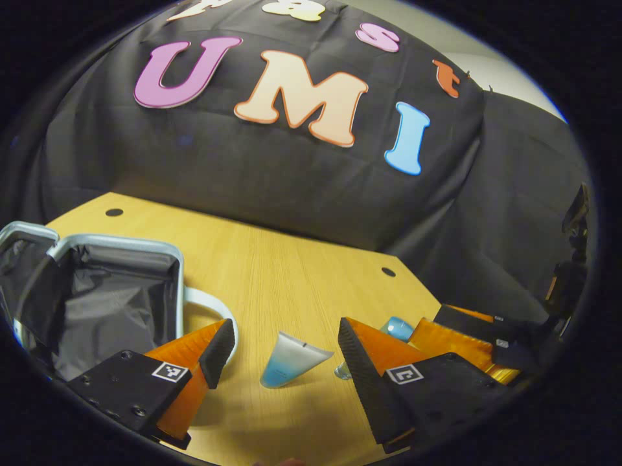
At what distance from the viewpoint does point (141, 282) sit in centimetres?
23.4

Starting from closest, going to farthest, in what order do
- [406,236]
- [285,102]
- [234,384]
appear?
[234,384] < [285,102] < [406,236]

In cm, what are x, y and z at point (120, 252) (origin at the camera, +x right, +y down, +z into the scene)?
(-29.3, 3.2, 22.0)

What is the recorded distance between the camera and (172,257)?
26.1 centimetres

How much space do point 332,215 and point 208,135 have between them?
44.5 centimetres

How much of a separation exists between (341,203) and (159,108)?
2.085 feet

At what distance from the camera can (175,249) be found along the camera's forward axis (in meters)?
0.261

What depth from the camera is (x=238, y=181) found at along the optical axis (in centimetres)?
52.9

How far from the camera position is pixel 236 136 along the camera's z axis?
46.1cm

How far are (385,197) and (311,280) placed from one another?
0.404m

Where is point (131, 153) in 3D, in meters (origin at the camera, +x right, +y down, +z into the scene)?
(-0.526, -0.282, 0.398)

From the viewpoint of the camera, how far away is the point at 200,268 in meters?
0.345

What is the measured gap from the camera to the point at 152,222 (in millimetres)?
421

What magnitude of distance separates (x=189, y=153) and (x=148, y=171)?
155 millimetres

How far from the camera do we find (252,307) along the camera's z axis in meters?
0.307

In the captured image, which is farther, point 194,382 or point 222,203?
point 222,203

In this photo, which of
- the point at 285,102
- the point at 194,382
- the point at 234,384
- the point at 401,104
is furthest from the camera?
the point at 401,104

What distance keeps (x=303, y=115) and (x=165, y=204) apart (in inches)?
19.85

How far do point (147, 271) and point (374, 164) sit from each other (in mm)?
649

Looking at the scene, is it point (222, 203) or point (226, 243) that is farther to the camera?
point (222, 203)

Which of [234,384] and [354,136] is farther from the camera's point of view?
[354,136]

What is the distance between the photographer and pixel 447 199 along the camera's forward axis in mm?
705

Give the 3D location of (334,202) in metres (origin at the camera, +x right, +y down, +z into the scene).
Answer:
(0.072, -0.103, 0.617)
